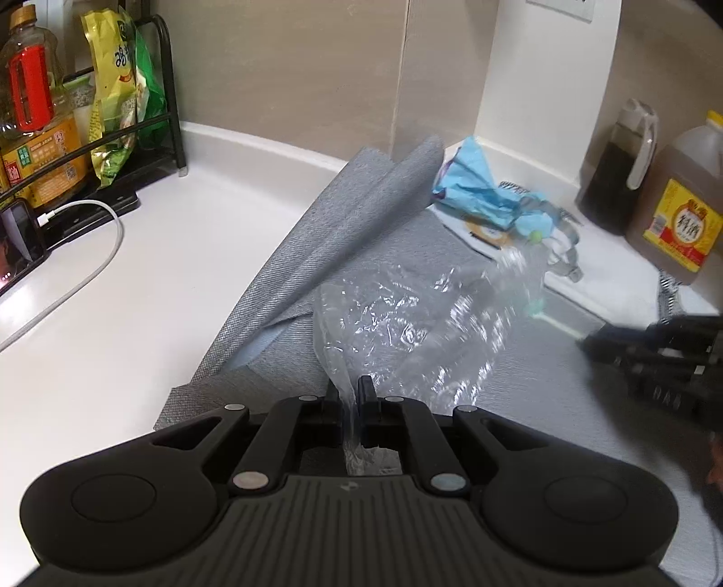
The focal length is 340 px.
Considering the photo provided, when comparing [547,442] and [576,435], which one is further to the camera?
[576,435]

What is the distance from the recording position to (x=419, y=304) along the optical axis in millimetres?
210

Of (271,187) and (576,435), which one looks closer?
(576,435)

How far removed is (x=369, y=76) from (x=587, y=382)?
0.276 meters

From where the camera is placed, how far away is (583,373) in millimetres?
198

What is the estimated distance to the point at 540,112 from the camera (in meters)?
0.322

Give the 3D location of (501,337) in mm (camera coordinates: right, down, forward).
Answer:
(100, 24, 212)

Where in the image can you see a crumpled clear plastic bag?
(407,316)

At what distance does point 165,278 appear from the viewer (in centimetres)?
24.5

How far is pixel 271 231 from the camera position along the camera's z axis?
0.976 feet

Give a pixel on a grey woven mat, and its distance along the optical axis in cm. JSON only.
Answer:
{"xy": [362, 212], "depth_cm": 22.0}

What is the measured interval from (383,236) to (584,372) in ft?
0.602

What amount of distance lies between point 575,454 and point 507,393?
130 millimetres

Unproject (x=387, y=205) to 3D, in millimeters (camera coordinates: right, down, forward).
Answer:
(24, -70, 234)

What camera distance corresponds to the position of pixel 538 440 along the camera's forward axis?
0.070 m

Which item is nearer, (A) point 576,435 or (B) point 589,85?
(A) point 576,435

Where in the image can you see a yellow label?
[678,203]

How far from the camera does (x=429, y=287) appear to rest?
223 mm

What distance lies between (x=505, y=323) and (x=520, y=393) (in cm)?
5.4

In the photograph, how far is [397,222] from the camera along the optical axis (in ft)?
0.840
